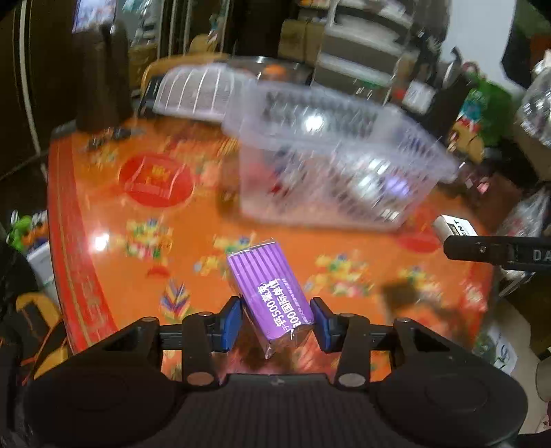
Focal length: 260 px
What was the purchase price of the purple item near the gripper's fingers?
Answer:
The purchase price of the purple item cannot be determined from the photo.
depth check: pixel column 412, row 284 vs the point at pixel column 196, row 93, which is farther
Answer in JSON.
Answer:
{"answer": "point at pixel column 196, row 93"}
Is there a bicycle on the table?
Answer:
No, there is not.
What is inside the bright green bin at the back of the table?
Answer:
The bin at the back of the table is whitish rather than bright green.
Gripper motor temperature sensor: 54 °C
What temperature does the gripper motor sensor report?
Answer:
The gripper motor sensor reports a temperature of 54 °C.
